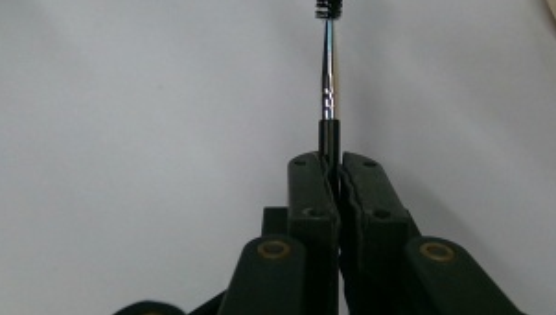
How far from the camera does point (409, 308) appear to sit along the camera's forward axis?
6.7 centimetres

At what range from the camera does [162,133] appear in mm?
139

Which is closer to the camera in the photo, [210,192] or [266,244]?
[266,244]

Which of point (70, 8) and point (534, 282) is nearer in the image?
point (534, 282)

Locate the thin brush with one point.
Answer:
(328,45)

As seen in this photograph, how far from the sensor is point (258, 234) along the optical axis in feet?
0.423

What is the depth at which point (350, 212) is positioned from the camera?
0.081 m

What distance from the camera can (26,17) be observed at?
15.3 centimetres

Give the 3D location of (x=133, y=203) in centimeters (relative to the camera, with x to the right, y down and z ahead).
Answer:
(-4.8, 1.5, 13.5)

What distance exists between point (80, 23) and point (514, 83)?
156 millimetres

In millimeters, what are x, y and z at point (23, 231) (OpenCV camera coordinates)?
(-86, 25, 137)

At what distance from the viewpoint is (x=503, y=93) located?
5.11 inches

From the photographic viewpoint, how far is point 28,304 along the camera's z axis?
13.3 centimetres

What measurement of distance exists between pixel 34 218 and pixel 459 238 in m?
0.140

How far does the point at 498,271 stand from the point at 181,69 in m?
0.123

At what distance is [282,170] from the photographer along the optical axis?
0.132 meters

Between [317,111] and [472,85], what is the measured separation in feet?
0.172

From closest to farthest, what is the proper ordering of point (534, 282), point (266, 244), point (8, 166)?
point (266, 244)
point (534, 282)
point (8, 166)
